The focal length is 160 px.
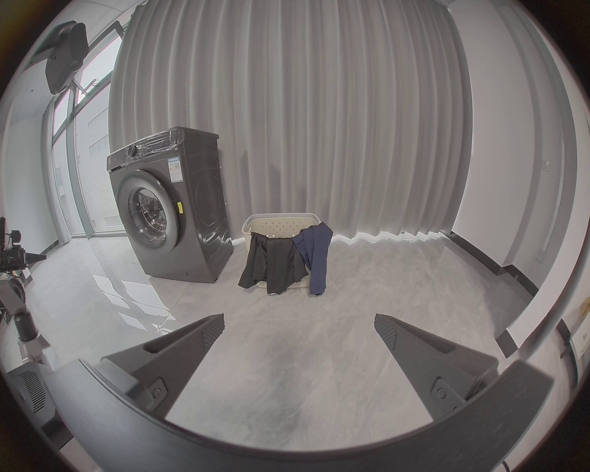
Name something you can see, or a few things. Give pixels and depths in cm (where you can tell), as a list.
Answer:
- machine (169,202): 62.0 cm
- dark baseboard (485,257)

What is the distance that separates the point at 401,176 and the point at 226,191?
1.441 meters

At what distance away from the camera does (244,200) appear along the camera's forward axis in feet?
4.134

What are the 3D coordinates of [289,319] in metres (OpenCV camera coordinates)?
(-0.026, 0.394, 0.700)

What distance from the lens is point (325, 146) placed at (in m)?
1.071

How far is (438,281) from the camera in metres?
0.853

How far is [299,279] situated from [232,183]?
35.61 inches

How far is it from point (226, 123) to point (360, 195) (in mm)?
1153

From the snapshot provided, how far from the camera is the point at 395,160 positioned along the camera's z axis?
1089mm

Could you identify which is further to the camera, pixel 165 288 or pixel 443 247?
pixel 443 247

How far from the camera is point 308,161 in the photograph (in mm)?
1070

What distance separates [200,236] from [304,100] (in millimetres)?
1089

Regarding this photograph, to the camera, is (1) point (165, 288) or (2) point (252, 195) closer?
(1) point (165, 288)

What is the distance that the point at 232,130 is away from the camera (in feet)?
3.323

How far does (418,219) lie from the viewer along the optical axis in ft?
4.303

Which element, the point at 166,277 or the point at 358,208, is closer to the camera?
the point at 166,277

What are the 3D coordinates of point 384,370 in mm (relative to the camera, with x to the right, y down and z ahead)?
(343, 520, 454)

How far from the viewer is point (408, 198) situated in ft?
4.007
